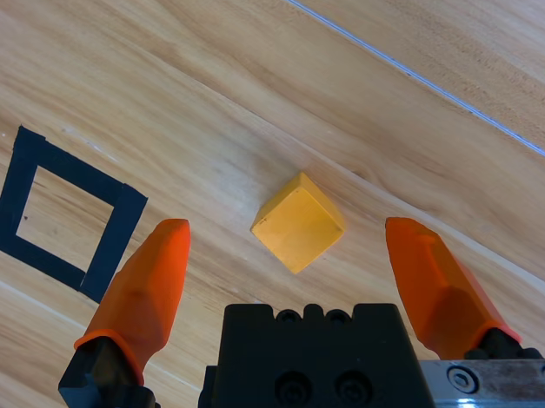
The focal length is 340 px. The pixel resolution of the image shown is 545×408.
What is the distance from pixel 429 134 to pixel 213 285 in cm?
17.9

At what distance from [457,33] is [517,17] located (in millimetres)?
31

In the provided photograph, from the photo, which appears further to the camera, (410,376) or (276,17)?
(276,17)

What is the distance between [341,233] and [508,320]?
0.15 meters

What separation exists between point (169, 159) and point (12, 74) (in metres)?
0.12

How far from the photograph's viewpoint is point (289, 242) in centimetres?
19.3

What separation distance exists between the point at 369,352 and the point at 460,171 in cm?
17.9

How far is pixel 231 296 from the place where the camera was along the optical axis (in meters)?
0.25

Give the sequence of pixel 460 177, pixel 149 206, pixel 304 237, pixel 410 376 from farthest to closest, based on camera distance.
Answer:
pixel 149 206
pixel 460 177
pixel 304 237
pixel 410 376

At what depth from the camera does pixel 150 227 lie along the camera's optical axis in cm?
24.6

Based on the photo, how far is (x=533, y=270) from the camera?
22.1cm

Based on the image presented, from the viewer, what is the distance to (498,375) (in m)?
0.07

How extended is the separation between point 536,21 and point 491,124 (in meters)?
0.06

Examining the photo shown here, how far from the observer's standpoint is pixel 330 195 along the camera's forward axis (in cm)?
22.4

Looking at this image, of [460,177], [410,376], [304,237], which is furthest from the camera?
[460,177]

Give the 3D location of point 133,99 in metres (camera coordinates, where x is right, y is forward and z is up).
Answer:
(-0.091, 0.224, 0.068)

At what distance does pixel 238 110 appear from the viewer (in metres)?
0.22

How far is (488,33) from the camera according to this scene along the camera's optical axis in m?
0.19

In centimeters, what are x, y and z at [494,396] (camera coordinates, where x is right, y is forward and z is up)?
(4.7, 7.0, -4.1)

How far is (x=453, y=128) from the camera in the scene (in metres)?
0.20

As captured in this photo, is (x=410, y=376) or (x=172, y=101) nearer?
(x=410, y=376)

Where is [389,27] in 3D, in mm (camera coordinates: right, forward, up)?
(67, 195, 101)

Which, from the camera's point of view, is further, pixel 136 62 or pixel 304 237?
pixel 136 62
